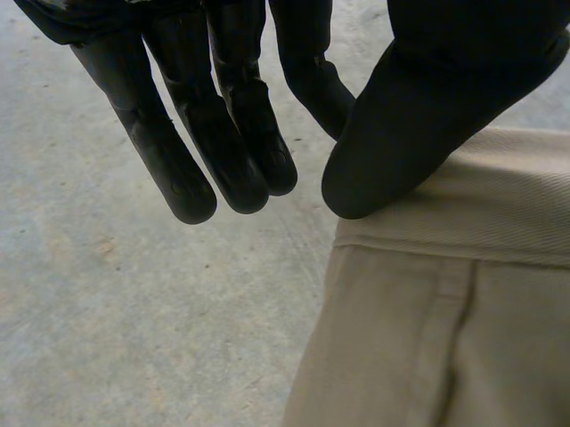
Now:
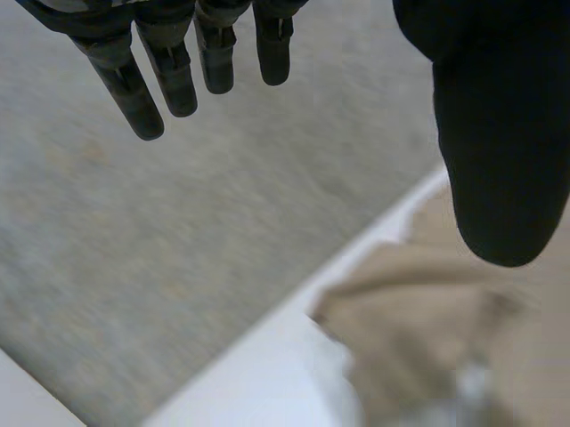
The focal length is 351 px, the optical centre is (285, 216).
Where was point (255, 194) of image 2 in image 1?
[278, 330]
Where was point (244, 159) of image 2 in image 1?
[272, 285]
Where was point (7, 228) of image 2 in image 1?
out of view
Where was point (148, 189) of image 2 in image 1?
[152, 303]
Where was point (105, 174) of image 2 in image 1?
[108, 277]
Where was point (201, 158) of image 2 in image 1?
[223, 276]
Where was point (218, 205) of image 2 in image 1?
[231, 337]
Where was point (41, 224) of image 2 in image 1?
[16, 324]
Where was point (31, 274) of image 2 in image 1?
out of view
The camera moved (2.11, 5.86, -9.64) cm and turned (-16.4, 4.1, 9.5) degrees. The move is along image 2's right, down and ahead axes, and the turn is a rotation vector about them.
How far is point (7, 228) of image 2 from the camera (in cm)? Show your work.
Same point in image 1: out of view, so can't triangulate
Depth by eye ≈ 55.6 cm
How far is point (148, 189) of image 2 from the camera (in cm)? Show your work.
Same point in image 1: (152, 303)
Lens distortion: small
With the camera's turn undone = (152, 303) rotated by (16.4, -4.1, -9.5) degrees = (136, 225)
Parallax in y = 225 − 189 = 36 px
Pixels from centre = 225 − 216 = 9 px
Depth = (focal length × move down − pixels from centre × move ahead) / parallax = (351 × 5.86 − 9 × (-9.64)) / 36 = (2056.86 − (-86.76)) / 36 = 2143.62 / 36 = 59.5 cm
